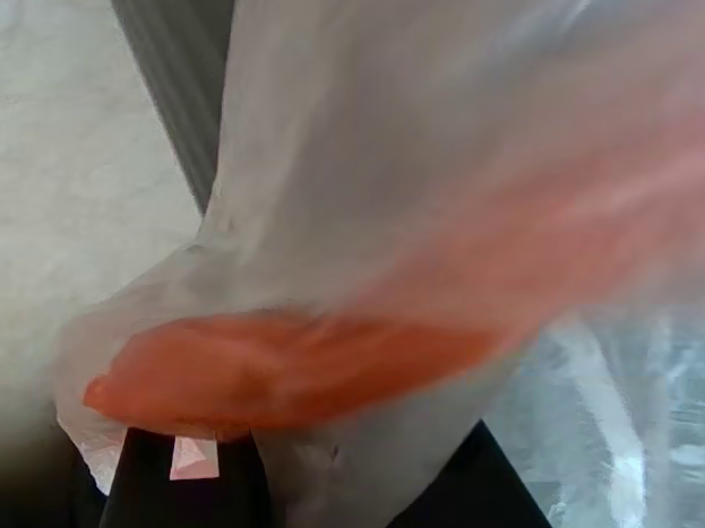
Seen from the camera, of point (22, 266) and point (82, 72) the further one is point (22, 266).
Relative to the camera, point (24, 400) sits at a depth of forty-nine centimetres.
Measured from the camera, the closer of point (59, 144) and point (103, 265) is point (59, 144).
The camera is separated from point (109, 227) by forty-one centimetres.
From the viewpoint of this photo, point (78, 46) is thirty-four centimetres away.
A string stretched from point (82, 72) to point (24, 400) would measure twenty-six centimetres.
